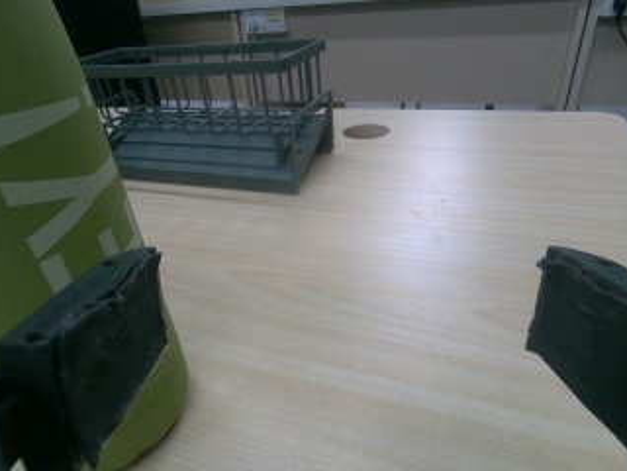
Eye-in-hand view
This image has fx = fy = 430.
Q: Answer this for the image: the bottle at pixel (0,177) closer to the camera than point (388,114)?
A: yes
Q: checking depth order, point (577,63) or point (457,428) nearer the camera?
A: point (457,428)
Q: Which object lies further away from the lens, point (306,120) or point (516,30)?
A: point (516,30)
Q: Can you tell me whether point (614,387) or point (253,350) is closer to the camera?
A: point (614,387)
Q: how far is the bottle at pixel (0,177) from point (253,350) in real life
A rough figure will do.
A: about 137 mm
